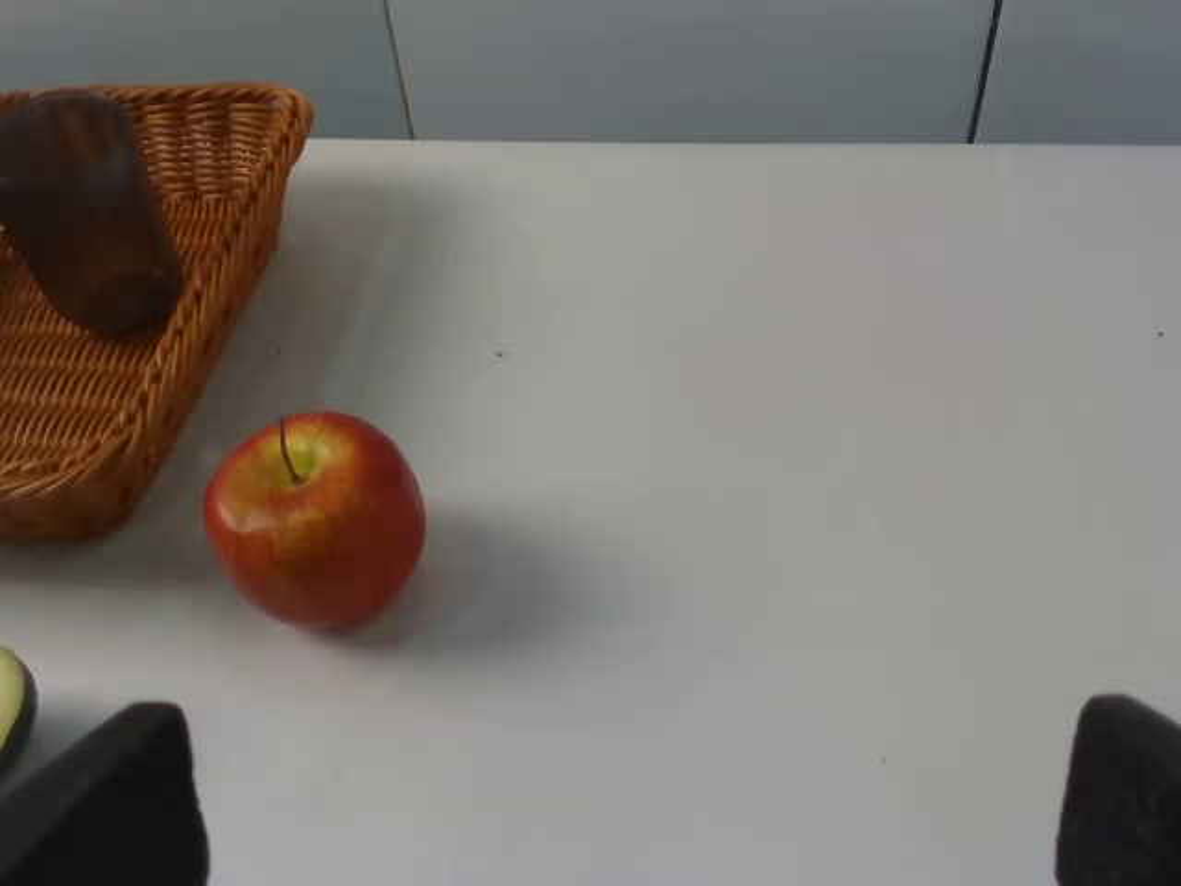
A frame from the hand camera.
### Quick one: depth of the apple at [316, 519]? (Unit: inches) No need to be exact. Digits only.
16

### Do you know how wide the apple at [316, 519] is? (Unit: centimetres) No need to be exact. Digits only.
8

